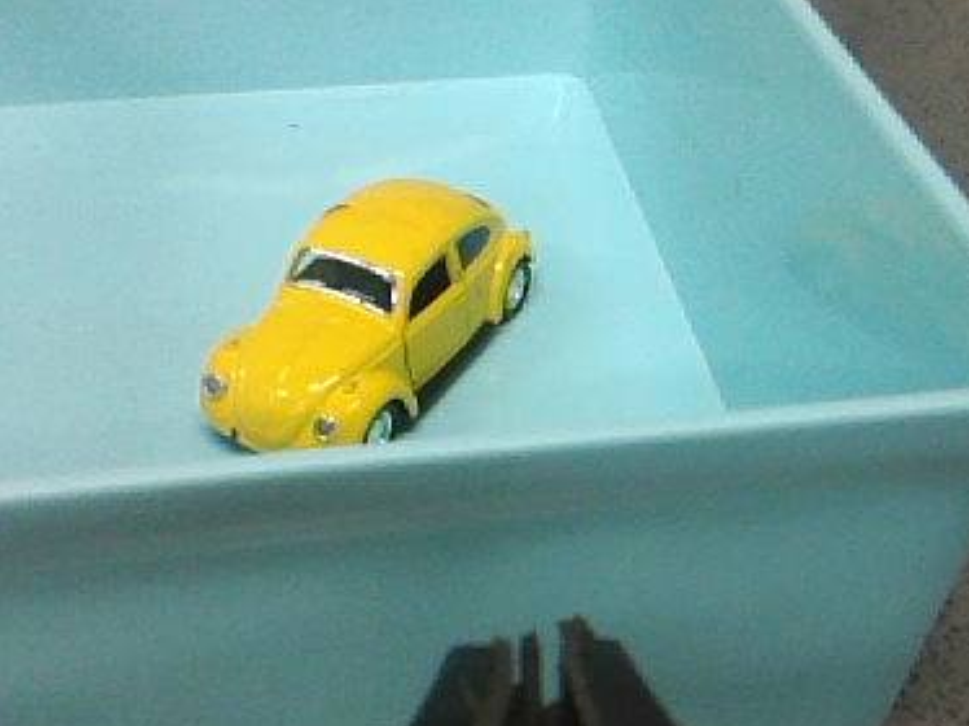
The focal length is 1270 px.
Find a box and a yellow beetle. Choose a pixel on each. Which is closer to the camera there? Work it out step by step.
Box: pixel (32, 633), depth ≈ 17.5 cm
Yellow beetle: pixel (413, 263), depth ≈ 30.6 cm
Depths: 17.5 < 30.6
Closer to the camera: box
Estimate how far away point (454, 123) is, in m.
0.43
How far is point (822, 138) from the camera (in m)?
0.26
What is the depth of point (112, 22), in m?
0.43
